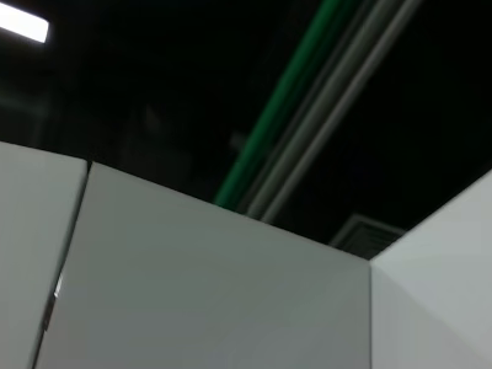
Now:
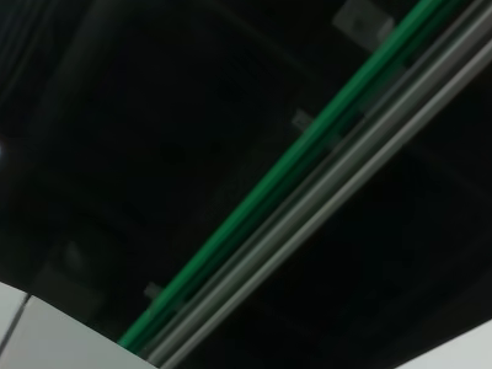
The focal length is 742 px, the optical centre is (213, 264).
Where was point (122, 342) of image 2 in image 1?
[217, 201]
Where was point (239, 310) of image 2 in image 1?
[331, 144]
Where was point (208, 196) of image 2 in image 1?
[276, 27]
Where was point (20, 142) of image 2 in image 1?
[72, 11]
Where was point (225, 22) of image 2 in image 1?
out of view
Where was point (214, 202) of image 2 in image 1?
[284, 32]
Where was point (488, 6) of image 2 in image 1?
out of view
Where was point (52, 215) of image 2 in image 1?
[121, 84]
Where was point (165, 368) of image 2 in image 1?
[265, 217]
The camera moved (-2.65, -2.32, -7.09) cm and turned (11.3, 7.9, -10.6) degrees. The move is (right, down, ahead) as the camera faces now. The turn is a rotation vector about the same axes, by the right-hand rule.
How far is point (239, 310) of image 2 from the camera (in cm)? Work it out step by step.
In image 1: (331, 144)
Lens distortion: small
With the camera's turn undone = (331, 144) rotated by (-11.3, -7.9, 10.6) degrees = (233, 305)
Disparity in x = 233 - 239 = -6 px, too small to triangulate
Depth by eye: about 294.1 cm
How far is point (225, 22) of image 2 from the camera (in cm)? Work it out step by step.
In image 1: out of view, so can't triangulate
Depth by eye: about 225.3 cm
